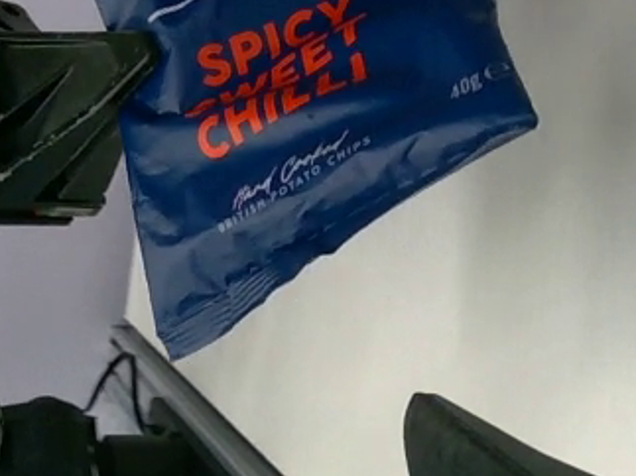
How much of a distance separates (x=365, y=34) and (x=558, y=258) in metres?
0.109

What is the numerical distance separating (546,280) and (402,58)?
0.105 metres

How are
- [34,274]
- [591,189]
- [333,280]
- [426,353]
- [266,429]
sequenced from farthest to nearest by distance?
1. [34,274]
2. [266,429]
3. [333,280]
4. [426,353]
5. [591,189]

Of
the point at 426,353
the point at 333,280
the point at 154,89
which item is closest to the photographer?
the point at 154,89

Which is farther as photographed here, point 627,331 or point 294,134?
point 627,331

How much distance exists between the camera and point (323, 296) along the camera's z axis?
427mm

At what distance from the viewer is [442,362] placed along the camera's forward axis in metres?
0.329

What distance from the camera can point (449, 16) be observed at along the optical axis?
225 millimetres

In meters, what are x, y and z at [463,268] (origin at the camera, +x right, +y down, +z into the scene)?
(0.058, 0.013, 0.326)

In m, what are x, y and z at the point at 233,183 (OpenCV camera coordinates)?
(-0.026, -0.016, 0.233)

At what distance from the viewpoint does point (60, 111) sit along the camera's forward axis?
0.268 metres

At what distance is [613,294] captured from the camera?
25.9 centimetres

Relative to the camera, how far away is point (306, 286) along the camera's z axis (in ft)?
1.464

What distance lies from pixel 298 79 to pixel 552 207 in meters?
0.110

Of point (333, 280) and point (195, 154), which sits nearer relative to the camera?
point (195, 154)

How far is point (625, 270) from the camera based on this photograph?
256mm

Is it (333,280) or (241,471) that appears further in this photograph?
(241,471)

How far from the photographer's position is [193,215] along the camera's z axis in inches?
9.30

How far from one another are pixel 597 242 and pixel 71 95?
184mm

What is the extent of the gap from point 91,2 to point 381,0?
63.7cm

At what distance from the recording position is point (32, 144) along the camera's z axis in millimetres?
272

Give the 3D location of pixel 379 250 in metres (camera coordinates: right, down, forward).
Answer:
(0.029, 0.007, 0.384)

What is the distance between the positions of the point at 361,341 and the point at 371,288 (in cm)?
2.7
